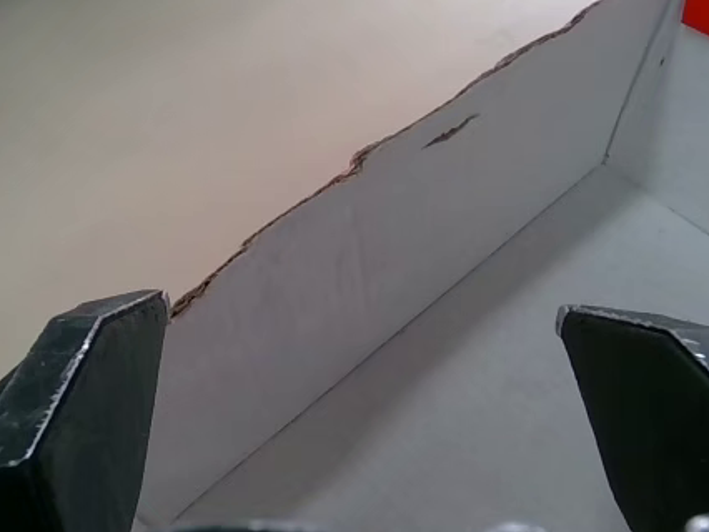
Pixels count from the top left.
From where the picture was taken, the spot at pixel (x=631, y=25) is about 188 millimetres away.
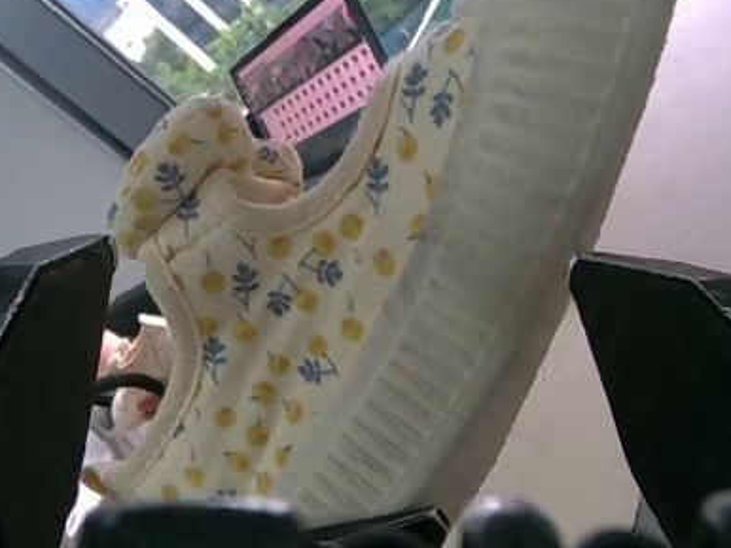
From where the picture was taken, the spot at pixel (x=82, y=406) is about 82 millimetres away.
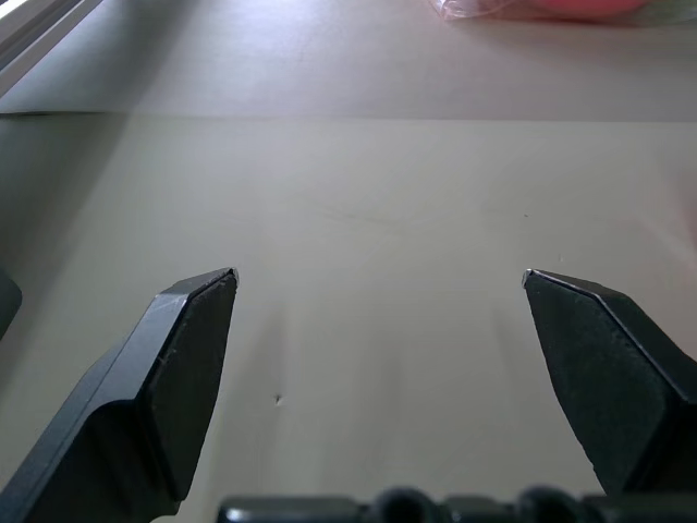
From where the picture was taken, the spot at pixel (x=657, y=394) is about 61 millimetres away.
